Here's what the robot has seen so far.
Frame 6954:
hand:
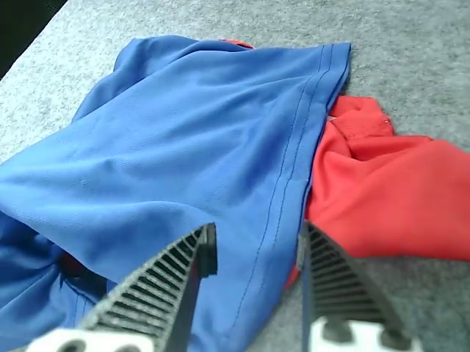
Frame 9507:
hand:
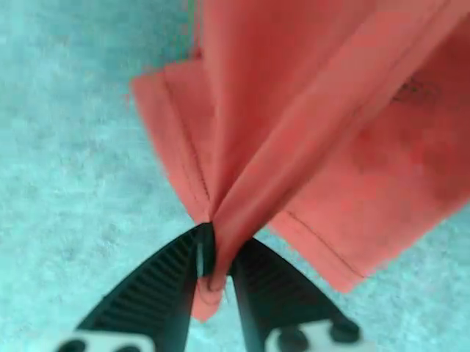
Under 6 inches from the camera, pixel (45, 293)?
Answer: No
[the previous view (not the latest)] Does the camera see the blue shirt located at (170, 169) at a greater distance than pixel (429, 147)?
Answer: Yes
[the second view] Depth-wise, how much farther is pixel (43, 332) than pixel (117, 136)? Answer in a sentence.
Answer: With pixel (117, 136) set to zero depth, pixel (43, 332) sits at 2.4 inches.
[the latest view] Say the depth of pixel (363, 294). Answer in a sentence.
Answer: The distance from the camera to pixel (363, 294) is 7.8 inches.
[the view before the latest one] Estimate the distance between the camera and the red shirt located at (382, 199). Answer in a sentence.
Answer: The camera is separated from the red shirt located at (382, 199) by 6.4 inches.
